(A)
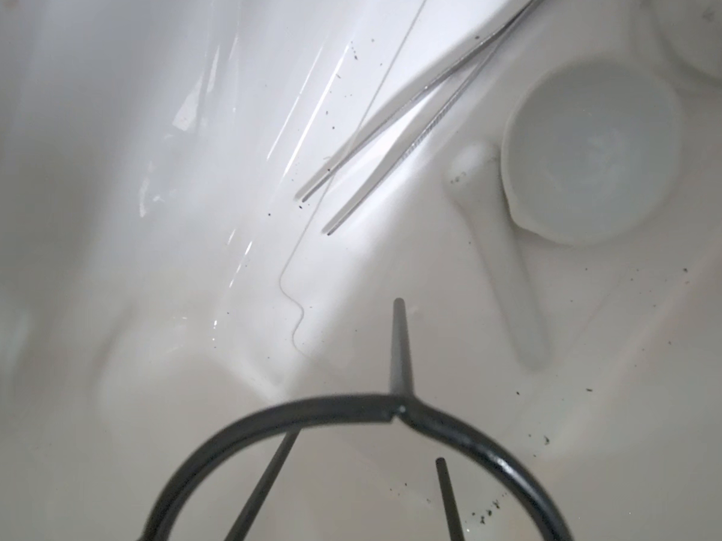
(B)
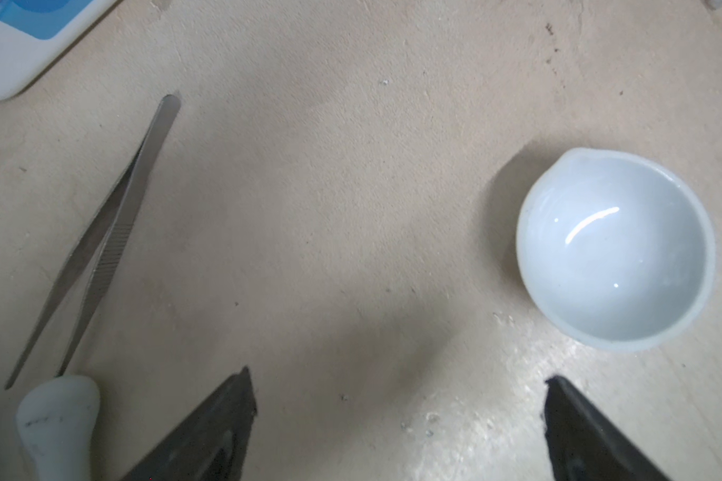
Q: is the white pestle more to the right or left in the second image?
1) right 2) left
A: 2
